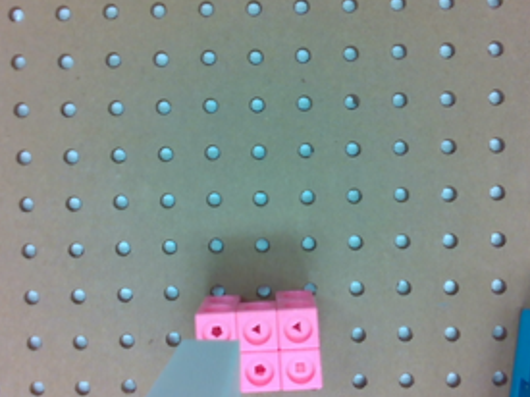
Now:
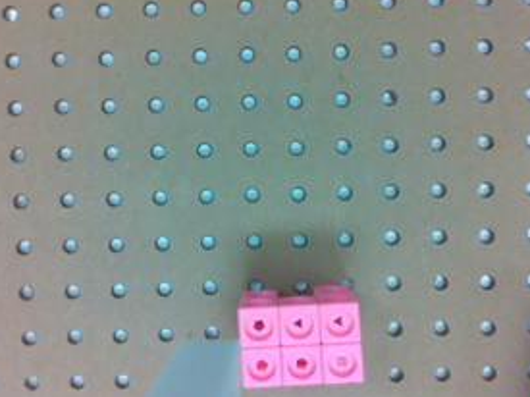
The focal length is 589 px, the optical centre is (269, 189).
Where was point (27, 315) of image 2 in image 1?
out of view
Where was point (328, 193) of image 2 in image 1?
[291, 197]
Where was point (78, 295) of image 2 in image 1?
[37, 301]
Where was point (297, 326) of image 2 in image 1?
[255, 332]
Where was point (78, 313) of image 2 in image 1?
[37, 318]
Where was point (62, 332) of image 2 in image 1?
[22, 338]
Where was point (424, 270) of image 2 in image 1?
[388, 275]
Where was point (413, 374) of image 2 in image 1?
[377, 381]
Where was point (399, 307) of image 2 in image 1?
[363, 312]
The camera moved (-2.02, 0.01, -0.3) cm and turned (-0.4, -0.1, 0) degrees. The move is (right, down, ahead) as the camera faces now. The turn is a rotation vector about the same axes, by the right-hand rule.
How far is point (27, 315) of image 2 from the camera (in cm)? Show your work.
Same point in image 1: out of view, so can't triangulate
Depth ≈ 32.9 cm
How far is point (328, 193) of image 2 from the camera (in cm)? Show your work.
Same point in image 1: (291, 197)
Lens distortion: small
Corrected for the turn = (291, 197) rotated by (0.4, 0.1, 0) degrees = (292, 193)
Shift in x = 292 − 328 = -36 px
Pixels from centre = 292 − 269 = 23 px
Depth = (focal length × move right − pixels from centre × move ahead) / shift = (589 × (-2.02) − 23 × (-0.3)) / (-36) = (-1189.78 − (-6.9)) / (-36) = -1182.88 / (-36) = 32.9 cm
